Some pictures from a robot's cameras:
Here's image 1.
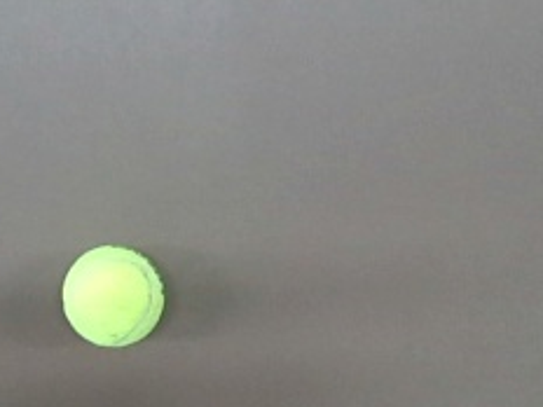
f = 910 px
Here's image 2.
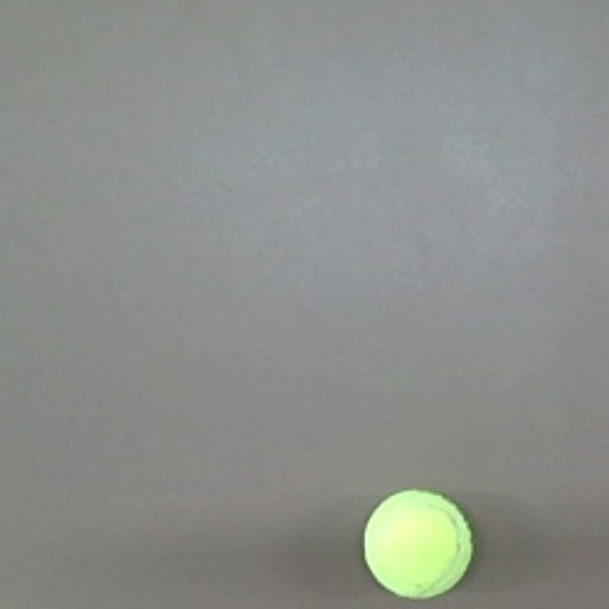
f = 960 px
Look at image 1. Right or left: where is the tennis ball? left
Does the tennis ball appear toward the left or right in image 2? right
